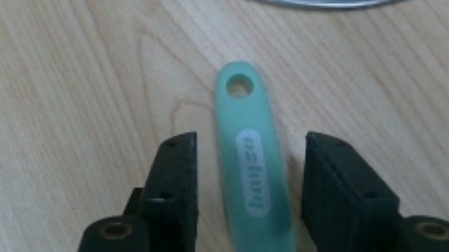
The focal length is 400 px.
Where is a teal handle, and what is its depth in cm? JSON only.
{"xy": [253, 195], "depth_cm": 11.2}
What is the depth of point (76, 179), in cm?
12.2
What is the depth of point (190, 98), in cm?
12.6
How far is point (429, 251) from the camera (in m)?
0.062
